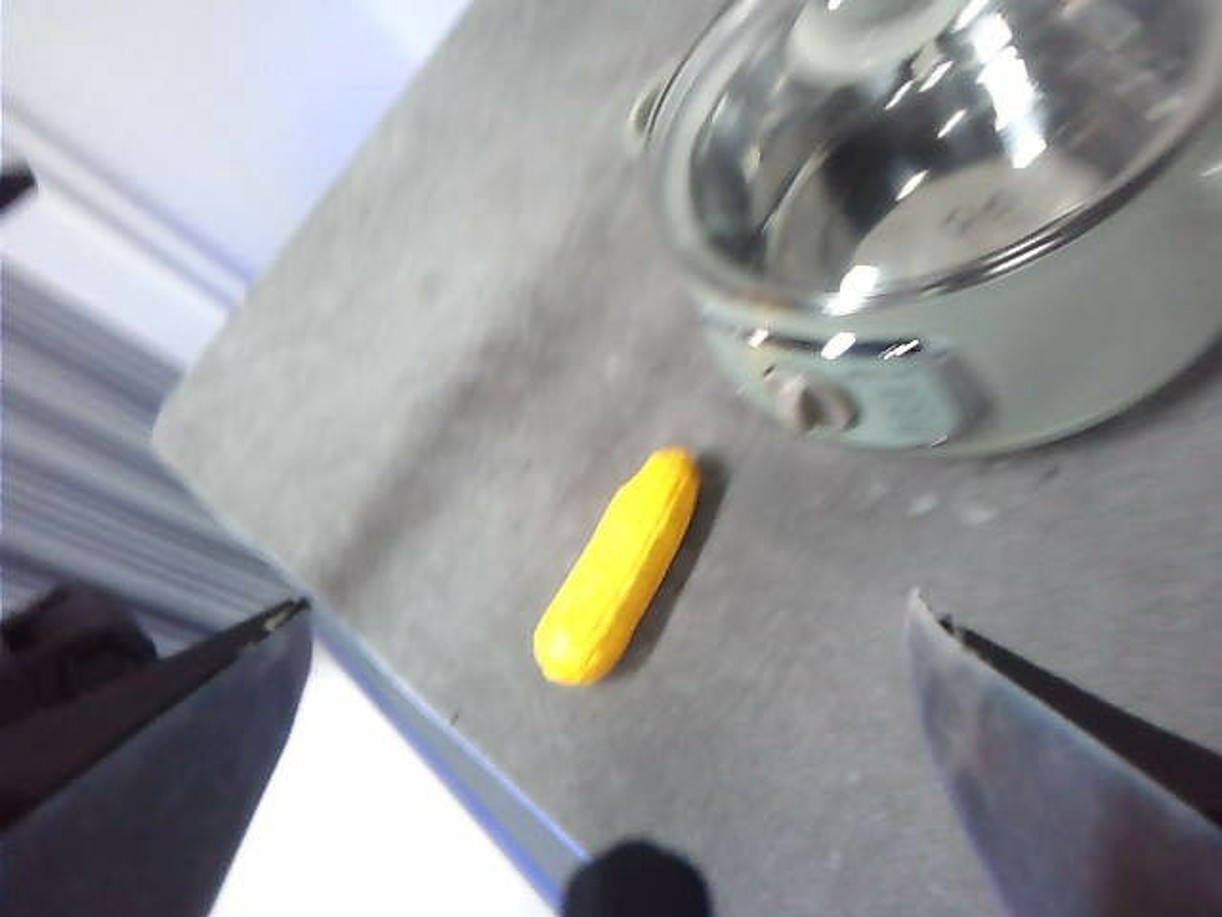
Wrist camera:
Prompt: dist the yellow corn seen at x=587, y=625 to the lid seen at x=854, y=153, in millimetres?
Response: 280 millimetres

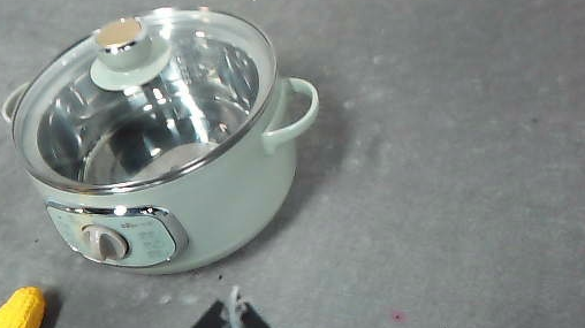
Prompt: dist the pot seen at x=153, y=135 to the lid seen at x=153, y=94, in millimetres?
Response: 49 millimetres

